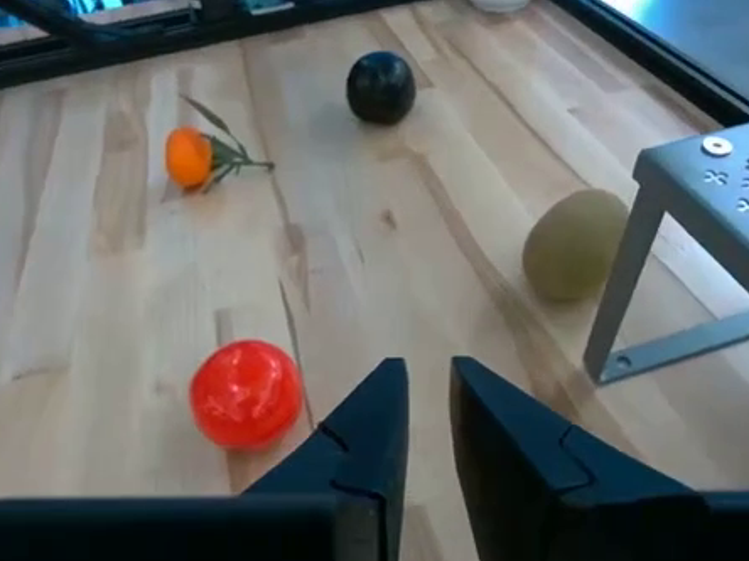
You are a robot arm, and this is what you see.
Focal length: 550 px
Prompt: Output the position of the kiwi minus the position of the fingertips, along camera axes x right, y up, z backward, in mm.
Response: (92, 45, -190)

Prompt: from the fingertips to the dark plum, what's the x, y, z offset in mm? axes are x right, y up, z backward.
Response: (-14, 184, -333)

